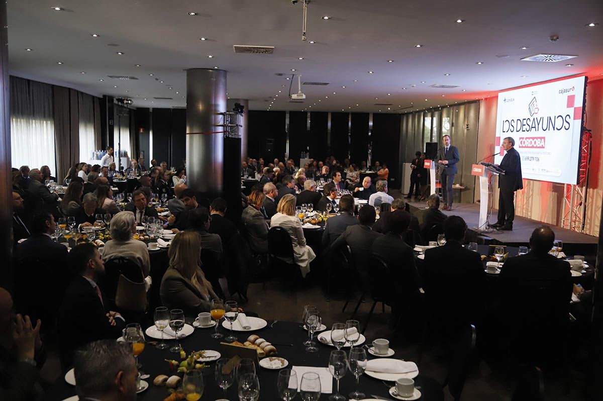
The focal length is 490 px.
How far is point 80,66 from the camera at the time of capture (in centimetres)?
1223

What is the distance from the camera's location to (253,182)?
1603cm

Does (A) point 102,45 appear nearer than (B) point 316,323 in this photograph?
No

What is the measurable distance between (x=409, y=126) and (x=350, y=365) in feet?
78.0

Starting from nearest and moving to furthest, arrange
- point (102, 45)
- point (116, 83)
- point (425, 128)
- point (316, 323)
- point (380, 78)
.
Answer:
point (316, 323), point (102, 45), point (380, 78), point (116, 83), point (425, 128)

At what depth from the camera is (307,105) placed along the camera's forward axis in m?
22.6

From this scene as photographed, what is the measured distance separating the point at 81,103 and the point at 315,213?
13455mm

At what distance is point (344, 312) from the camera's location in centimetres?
633

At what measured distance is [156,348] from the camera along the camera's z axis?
2.87m

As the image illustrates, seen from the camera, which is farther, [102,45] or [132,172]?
[132,172]

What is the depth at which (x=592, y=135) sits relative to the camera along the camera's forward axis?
35.9ft

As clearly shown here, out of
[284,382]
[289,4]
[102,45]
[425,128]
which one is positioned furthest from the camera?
[425,128]

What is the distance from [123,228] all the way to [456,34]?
5.65 meters

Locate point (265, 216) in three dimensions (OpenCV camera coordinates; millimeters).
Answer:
(-623, 274, 8477)

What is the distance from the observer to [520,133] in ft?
42.3

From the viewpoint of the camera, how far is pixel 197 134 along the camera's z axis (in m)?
11.7

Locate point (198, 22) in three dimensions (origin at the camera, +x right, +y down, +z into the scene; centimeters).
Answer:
(-151, -259, 714)

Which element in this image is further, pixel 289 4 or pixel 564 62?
pixel 564 62

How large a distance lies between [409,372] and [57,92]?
16736 millimetres

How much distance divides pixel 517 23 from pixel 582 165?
18.8ft

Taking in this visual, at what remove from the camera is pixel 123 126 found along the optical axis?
79.7 ft

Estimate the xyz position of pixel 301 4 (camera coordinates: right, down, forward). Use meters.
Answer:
(0.00, -2.39, 5.96)

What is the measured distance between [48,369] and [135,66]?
883 centimetres
